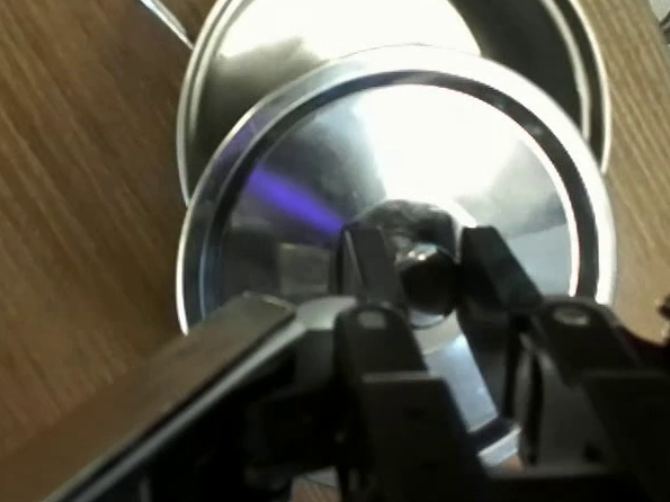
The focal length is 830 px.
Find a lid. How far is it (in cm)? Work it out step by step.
Location: (407, 142)
Endpoints: (194, 194), (598, 167)
Apparent span = √((598 − 194)² + (194 − 167)²) = 405 px
Physical span ≈ 8.9 cm
Depth = focal length × physical span ÷ apparent span = 830 × 8.9 ÷ 405 = 18.2 cm
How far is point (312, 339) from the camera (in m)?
0.126
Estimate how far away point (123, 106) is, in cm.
20.1
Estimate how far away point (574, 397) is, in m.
0.109
